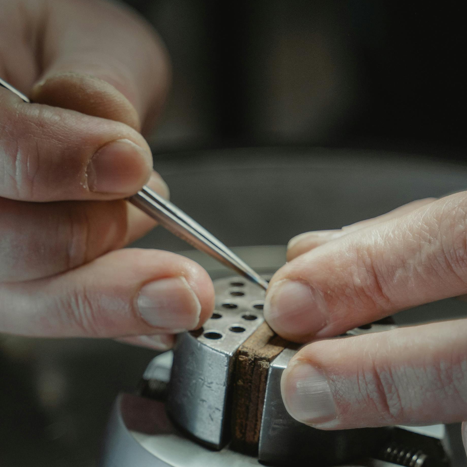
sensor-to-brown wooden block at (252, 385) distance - 32.7 centimeters
